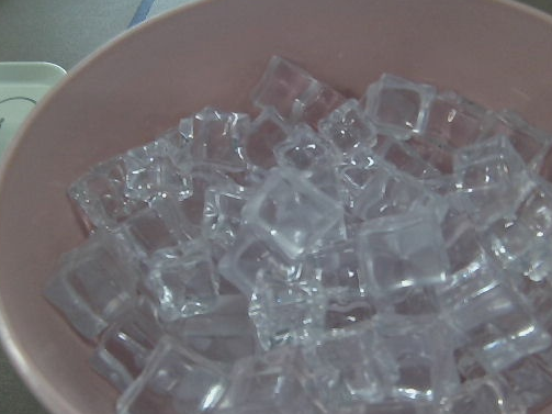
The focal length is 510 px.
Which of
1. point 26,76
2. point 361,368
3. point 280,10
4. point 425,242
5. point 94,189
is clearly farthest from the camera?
point 26,76

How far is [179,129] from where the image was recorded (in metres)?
0.208

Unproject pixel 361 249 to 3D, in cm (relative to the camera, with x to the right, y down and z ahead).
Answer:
(2.7, 1.4, 16.2)

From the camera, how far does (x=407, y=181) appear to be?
0.592ft

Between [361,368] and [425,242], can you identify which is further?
[425,242]

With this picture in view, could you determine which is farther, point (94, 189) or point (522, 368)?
point (94, 189)

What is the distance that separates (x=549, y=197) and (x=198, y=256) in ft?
0.358

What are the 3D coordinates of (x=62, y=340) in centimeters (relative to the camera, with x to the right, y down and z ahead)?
(-6.0, 3.8, 14.3)

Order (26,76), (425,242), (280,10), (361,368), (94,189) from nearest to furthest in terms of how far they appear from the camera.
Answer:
1. (361,368)
2. (425,242)
3. (94,189)
4. (280,10)
5. (26,76)

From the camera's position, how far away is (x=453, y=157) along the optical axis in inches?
7.60

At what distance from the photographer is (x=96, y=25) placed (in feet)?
1.320

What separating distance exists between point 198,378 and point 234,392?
0.012m

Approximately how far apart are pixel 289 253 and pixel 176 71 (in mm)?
100

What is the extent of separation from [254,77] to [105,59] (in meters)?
0.063

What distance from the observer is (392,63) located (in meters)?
0.220

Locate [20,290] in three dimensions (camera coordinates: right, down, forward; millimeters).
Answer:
(-71, 23, 142)

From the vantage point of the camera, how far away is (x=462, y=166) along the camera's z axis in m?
0.182

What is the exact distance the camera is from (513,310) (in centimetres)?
14.3

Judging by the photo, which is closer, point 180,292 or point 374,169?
point 180,292

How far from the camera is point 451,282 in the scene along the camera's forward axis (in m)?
0.152

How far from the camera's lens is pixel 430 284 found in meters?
0.155

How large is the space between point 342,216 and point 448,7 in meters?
0.095

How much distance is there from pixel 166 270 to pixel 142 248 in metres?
0.018
